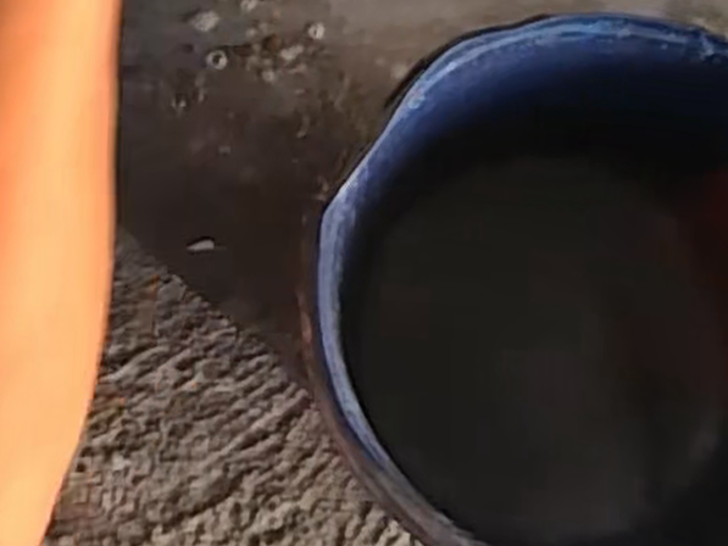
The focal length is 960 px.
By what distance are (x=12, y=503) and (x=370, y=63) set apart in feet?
1.288

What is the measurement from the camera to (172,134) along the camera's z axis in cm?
59.7

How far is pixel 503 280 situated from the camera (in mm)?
533

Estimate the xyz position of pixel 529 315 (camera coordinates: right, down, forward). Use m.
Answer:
(0.090, 0.021, 0.528)

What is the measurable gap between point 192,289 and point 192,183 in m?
0.065

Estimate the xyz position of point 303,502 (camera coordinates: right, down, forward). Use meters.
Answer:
(-0.033, 0.124, 0.557)

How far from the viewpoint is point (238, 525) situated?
0.555m

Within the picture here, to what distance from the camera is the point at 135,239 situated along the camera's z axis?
1.917 ft

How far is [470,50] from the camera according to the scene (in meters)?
0.372

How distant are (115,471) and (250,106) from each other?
228 millimetres

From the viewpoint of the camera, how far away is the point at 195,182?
23.28 inches

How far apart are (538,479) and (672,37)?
0.244 m

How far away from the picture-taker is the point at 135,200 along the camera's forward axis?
1.927 ft

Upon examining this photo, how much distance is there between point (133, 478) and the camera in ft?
1.842

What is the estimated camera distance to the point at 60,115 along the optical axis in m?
0.305

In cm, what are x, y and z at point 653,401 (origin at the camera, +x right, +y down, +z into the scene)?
(14.6, 6.3, 49.5)
